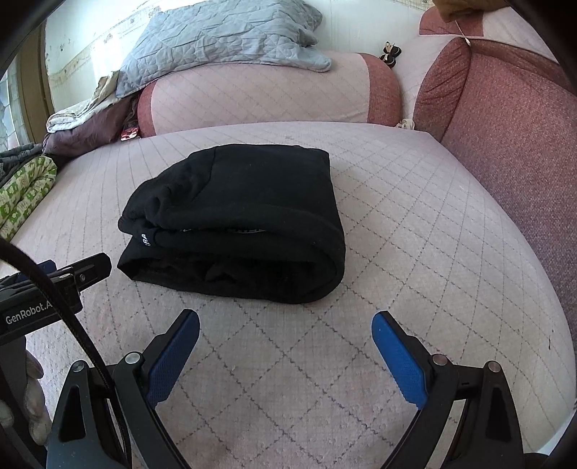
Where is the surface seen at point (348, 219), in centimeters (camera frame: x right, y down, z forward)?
(6.4, -3.0, 21.7)

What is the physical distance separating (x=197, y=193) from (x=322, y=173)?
11.6 cm

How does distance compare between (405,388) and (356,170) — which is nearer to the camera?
(405,388)

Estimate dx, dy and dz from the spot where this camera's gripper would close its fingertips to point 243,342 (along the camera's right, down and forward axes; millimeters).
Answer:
(-29, 25, 7)

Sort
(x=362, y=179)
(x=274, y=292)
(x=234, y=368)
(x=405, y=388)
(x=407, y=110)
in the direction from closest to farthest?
(x=405, y=388) < (x=234, y=368) < (x=274, y=292) < (x=362, y=179) < (x=407, y=110)

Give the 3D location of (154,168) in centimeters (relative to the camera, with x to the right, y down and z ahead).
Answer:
(-23.2, -14.3, 32.8)

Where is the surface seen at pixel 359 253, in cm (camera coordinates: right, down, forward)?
(6.4, 0.4, 18.5)

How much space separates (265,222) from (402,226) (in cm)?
15.6

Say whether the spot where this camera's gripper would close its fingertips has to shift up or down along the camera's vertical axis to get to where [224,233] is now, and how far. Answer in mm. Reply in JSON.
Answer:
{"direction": "up", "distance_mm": 45}

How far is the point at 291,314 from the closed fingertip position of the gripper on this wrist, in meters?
0.022

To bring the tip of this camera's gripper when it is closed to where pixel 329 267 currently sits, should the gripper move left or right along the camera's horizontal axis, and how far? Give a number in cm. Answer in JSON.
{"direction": "right", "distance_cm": 2.5}

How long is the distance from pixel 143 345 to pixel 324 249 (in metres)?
0.146

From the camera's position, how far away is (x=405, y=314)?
5.44 inches

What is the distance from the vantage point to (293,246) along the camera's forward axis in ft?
0.407

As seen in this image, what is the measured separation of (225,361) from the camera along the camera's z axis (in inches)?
4.96

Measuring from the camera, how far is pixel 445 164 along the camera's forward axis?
323mm

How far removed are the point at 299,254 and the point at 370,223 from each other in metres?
0.120

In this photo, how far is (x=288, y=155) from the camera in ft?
0.702

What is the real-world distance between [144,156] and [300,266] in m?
0.445

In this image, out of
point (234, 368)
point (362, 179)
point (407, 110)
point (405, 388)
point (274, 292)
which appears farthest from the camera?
point (407, 110)

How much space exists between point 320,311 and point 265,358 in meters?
0.049

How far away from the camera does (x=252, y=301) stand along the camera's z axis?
0.518 feet

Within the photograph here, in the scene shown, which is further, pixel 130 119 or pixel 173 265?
pixel 130 119

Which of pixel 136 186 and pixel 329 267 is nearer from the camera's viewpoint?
pixel 329 267

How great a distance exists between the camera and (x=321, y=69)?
0.406 metres

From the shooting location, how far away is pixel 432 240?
0.191 metres

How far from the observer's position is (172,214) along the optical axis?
0.135 m
